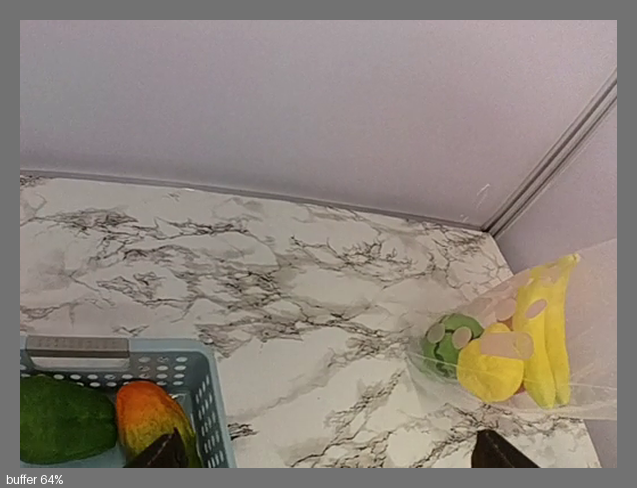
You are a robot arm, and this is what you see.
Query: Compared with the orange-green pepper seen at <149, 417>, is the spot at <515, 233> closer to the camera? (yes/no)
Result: no
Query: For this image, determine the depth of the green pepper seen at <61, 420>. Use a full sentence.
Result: Seen from the camera, the green pepper seen at <61, 420> lies at a depth of 21.3 cm.
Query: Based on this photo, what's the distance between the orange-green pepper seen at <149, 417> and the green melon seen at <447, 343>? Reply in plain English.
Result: Straight-line distance, the orange-green pepper seen at <149, 417> to the green melon seen at <447, 343>: 33.1 cm.
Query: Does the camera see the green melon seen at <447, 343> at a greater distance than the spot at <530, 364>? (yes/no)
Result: yes
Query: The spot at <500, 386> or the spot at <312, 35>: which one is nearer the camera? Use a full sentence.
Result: Comparing the spot at <500, 386> and the spot at <312, 35>, the smaller distance from the camera belongs to the spot at <500, 386>.
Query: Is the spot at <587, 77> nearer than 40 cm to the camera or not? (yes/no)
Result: no
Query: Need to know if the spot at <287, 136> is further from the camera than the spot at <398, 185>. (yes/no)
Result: no
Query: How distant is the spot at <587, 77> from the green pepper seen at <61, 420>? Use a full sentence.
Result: distance from the green pepper seen at <61, 420> to the spot at <587, 77> is roughly 83.5 cm
